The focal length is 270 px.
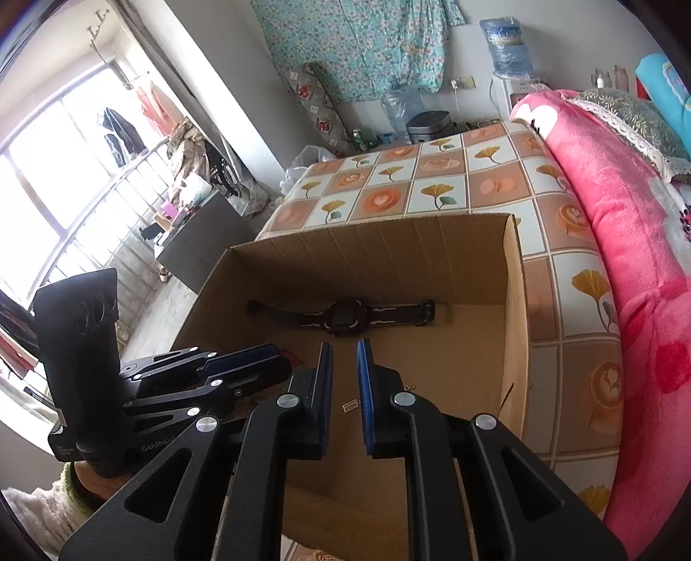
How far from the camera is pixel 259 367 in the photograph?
150 millimetres

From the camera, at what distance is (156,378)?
13.9cm

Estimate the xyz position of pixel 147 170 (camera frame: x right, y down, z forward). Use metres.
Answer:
(-1.855, -1.094, 1.844)

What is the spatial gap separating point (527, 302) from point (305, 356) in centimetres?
24.0

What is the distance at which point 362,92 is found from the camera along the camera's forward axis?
149.7 cm

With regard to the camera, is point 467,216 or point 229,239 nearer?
point 467,216

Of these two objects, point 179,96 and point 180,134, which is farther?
point 180,134

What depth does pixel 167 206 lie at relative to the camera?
1412 millimetres

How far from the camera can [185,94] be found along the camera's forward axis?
1157 mm

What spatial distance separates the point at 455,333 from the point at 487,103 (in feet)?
6.012

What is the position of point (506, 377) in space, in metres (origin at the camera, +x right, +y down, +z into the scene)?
(0.124, 0.069, 0.164)

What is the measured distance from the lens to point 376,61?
126.6 centimetres

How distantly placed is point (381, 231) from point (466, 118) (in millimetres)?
1809

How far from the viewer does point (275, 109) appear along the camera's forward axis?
4.841ft

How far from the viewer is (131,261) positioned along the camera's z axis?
1867 millimetres

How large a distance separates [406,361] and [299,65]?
1.909m

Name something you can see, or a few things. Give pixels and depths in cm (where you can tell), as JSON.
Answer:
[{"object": "open cardboard box", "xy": [516, 302]}, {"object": "small gold pendant", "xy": [350, 405], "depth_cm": 23.6}, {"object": "black watch", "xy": [345, 321], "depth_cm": 28.2}, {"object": "pink blanket", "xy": [626, 241]}]

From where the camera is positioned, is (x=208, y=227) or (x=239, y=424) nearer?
(x=239, y=424)
